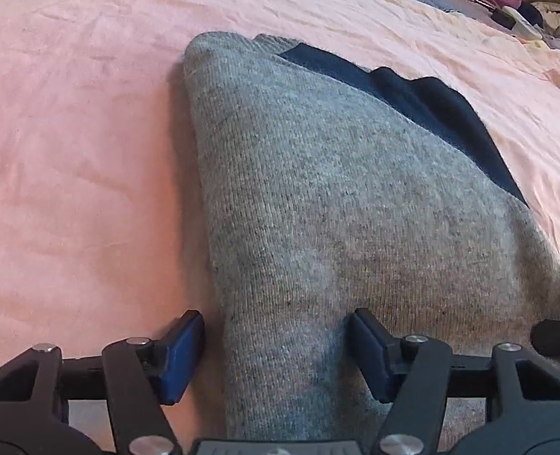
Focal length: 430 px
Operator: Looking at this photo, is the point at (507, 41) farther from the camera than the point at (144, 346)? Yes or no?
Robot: yes
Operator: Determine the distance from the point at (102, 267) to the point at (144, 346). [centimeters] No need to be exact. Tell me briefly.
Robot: ~7 centimeters
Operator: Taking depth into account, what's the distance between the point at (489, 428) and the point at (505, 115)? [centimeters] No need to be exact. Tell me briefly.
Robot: Around 42 centimeters.
